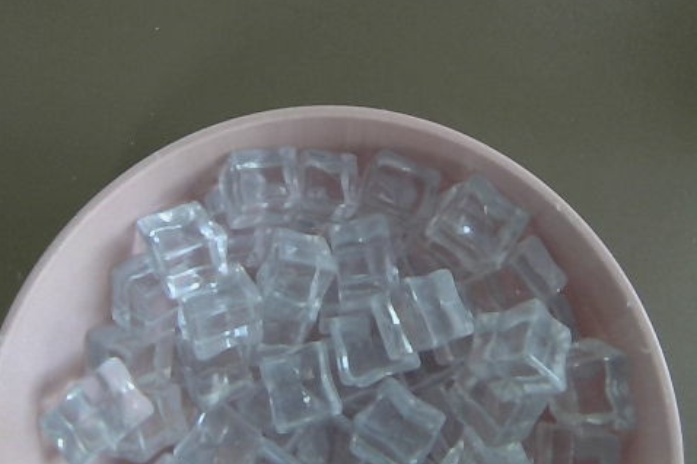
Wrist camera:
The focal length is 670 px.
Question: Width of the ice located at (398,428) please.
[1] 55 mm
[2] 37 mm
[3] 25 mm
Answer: 3

